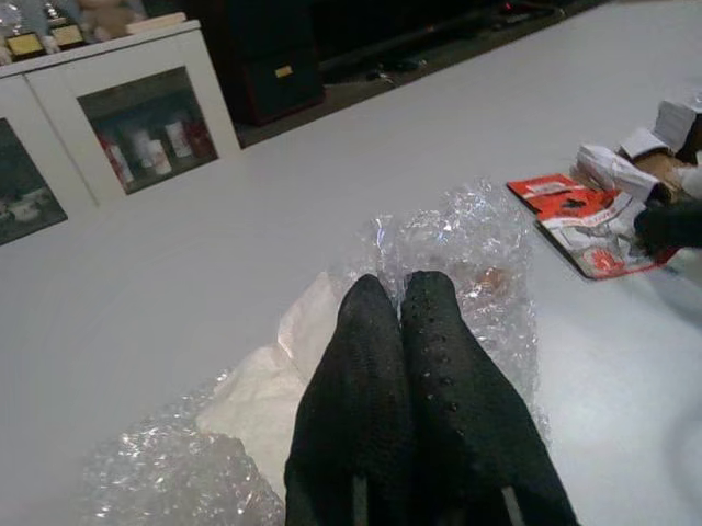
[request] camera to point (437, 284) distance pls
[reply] Roughly 0.092 m from the viewpoint.
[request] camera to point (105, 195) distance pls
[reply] Roughly 0.937 m from the viewpoint.
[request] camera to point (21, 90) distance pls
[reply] Roughly 0.802 m from the viewpoint.
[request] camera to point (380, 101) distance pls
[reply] Roughly 0.762 m from the viewpoint.
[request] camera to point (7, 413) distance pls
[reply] Roughly 0.285 m from the viewpoint.
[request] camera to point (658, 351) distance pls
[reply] Roughly 0.226 m from the viewpoint.
